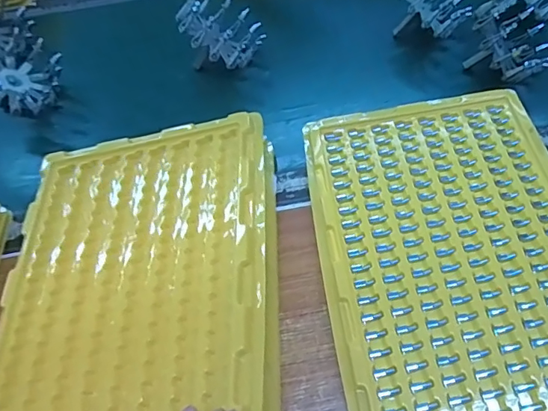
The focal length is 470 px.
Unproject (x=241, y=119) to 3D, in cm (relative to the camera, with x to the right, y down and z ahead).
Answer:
(-3.4, -9.4, 52.4)

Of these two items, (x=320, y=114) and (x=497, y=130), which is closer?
(x=497, y=130)

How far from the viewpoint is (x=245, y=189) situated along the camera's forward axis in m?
0.474

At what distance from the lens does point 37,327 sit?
0.478 meters

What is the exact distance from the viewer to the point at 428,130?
1.729 ft

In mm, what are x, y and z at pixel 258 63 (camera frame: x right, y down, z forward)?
(-20, -208, 701)

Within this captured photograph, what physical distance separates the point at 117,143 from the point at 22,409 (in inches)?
10.98

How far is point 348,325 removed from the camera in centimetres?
42.3

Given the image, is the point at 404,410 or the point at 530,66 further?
the point at 530,66

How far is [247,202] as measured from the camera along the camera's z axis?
47.0 cm

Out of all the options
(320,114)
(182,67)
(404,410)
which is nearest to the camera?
(404,410)

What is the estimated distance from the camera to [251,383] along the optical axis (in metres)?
0.373

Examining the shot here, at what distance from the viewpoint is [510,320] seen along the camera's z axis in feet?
1.304

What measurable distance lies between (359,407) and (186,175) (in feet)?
0.937

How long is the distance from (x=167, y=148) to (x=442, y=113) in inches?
12.54

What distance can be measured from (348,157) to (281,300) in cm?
17.3

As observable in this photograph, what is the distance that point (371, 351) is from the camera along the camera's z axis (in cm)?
40.9

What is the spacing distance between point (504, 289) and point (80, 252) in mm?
414

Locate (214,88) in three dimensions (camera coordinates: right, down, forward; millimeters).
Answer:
(-83, -170, 706)

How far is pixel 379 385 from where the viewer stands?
39.3 centimetres

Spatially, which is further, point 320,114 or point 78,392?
point 320,114

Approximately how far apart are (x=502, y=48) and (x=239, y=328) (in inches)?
18.66

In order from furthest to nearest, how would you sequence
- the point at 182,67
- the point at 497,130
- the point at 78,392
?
the point at 182,67, the point at 497,130, the point at 78,392
